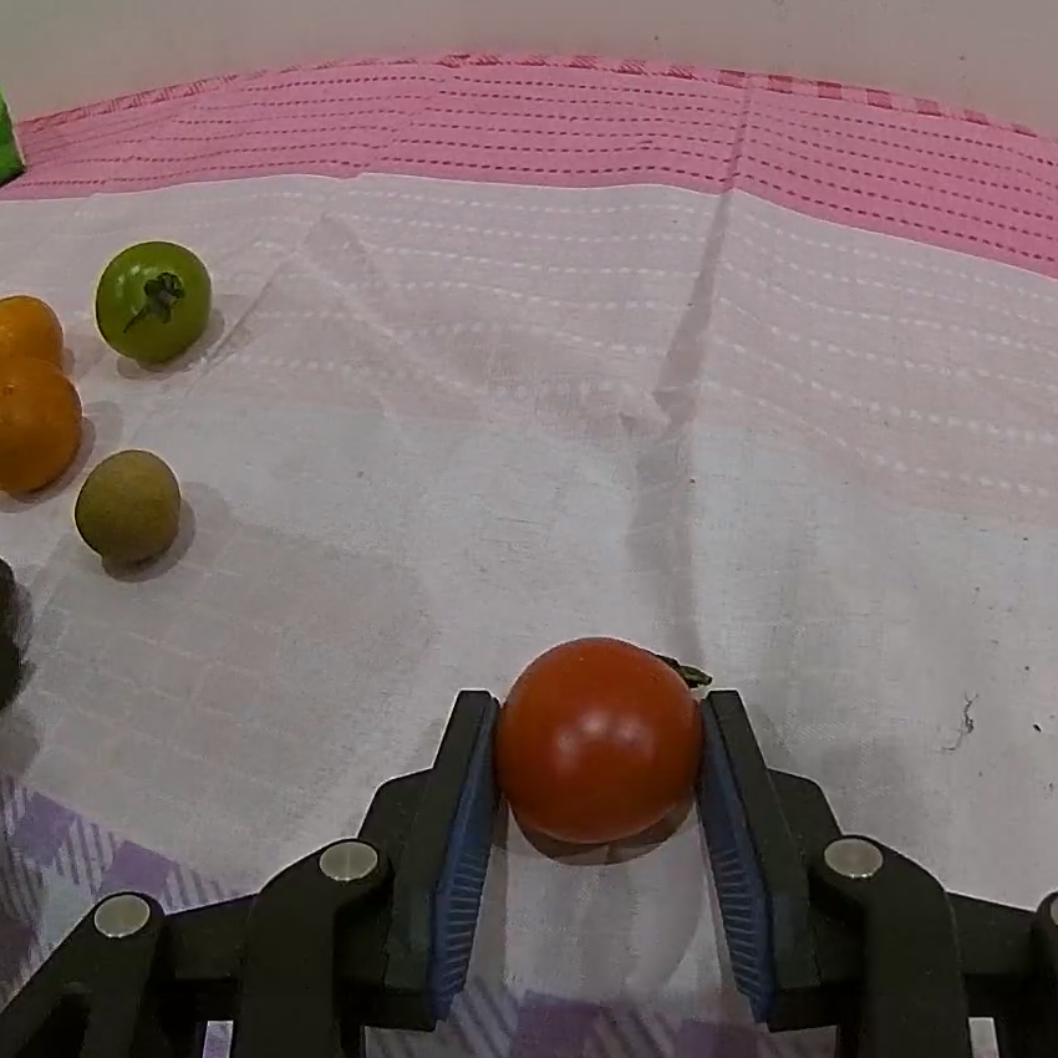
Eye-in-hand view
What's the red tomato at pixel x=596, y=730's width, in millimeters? Maybe 30 millimeters.
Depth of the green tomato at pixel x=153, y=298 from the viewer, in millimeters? 182 millimeters or so.
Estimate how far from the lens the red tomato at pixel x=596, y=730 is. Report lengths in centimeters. 10.4 centimeters.
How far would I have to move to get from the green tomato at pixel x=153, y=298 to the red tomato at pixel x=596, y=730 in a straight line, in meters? 0.172 meters or so.
